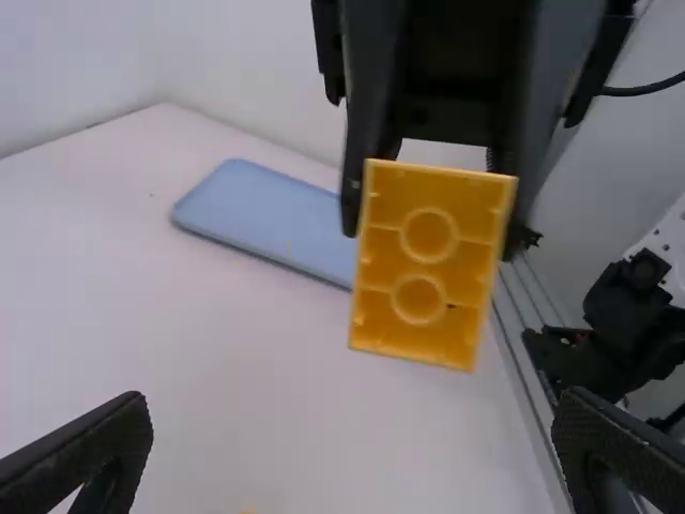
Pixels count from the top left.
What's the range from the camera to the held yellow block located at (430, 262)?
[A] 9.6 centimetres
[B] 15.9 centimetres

A

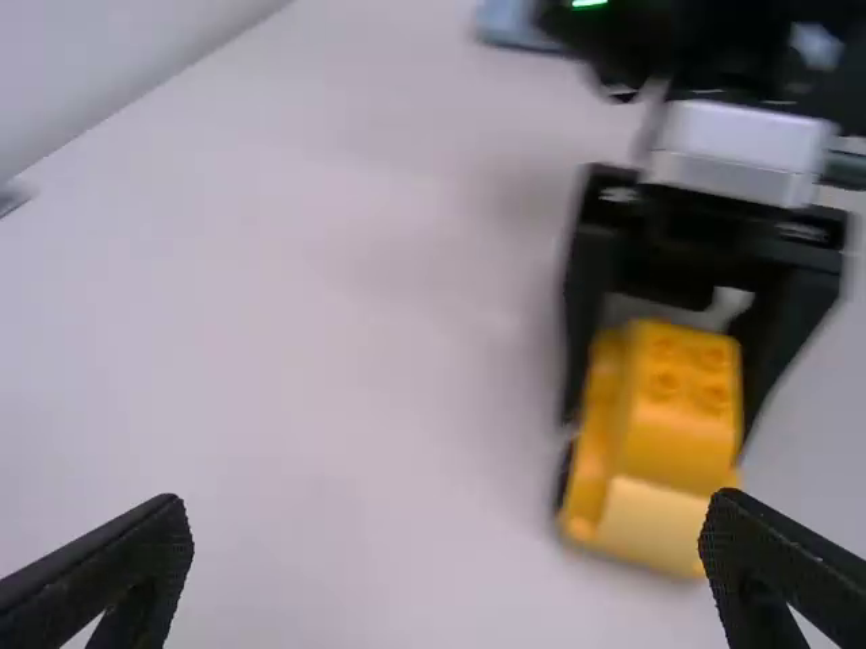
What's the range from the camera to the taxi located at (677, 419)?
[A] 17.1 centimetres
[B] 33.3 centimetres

A

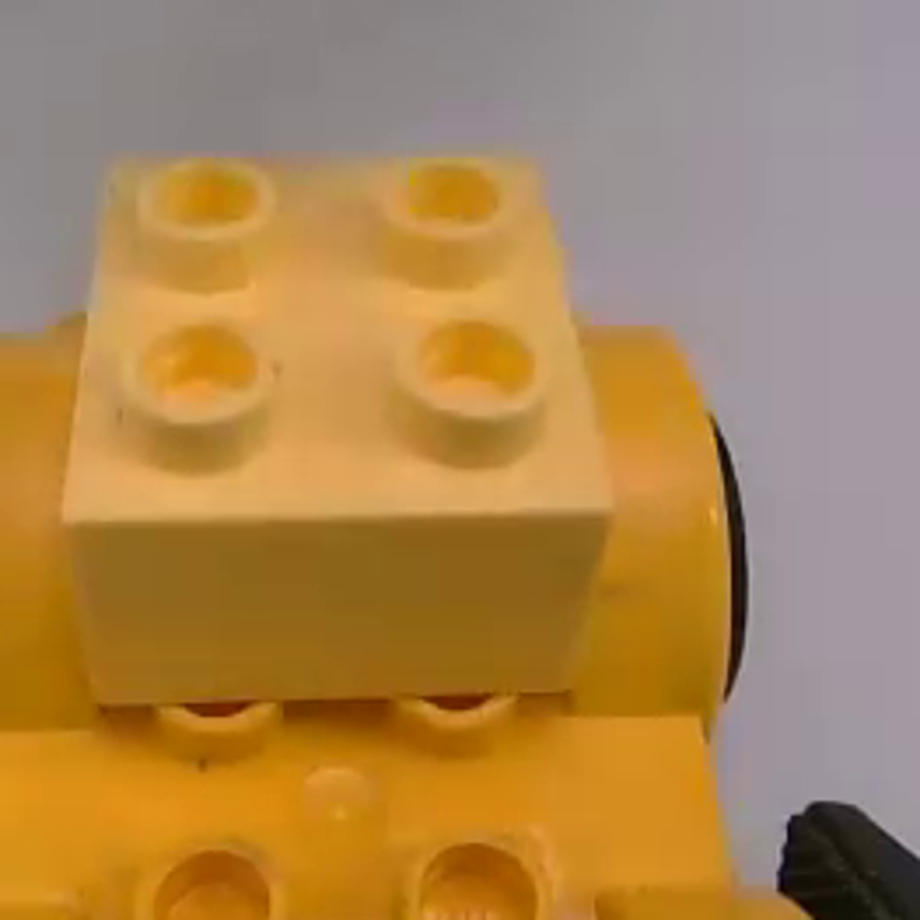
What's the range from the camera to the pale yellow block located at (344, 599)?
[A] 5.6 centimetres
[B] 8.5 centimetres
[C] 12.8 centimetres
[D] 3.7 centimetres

B

